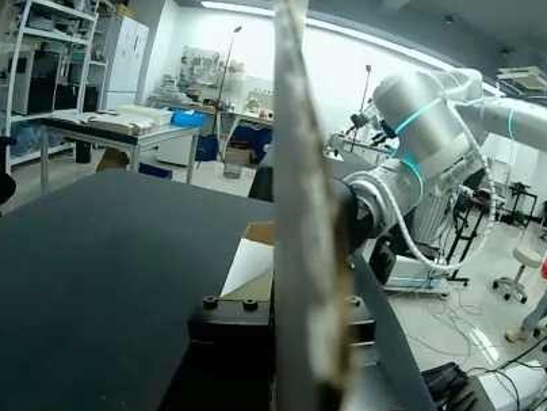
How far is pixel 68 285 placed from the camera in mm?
295

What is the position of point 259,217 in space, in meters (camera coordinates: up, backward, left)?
(-0.028, -0.659, 0.033)

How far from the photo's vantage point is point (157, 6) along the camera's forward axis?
130.82 inches

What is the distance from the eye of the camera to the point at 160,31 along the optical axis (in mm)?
3595

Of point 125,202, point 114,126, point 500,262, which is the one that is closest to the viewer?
point 125,202

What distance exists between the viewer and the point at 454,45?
352.4cm

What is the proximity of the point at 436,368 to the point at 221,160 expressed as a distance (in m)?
3.806

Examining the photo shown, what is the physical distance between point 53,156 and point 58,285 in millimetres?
3402

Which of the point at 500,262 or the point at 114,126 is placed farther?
the point at 500,262

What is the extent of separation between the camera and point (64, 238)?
0.379 meters

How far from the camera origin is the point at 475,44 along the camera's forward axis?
11.277ft

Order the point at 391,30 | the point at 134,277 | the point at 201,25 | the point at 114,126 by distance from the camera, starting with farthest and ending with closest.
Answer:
the point at 201,25, the point at 391,30, the point at 114,126, the point at 134,277

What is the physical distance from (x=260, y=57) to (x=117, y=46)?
2.318 metres

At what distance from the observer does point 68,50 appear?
2364mm

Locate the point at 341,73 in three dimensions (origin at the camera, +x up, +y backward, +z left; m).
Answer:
(2.111, -4.170, -1.111)

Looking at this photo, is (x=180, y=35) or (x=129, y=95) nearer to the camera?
(x=129, y=95)

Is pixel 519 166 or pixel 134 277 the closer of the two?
pixel 134 277

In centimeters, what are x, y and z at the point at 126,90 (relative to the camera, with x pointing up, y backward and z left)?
(161.0, -349.9, 215.9)

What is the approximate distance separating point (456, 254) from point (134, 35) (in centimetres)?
476.5

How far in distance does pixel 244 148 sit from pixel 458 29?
4208 millimetres

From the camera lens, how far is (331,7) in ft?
11.518

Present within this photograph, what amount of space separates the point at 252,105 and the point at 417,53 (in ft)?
9.762

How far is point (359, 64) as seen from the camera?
13.490 feet
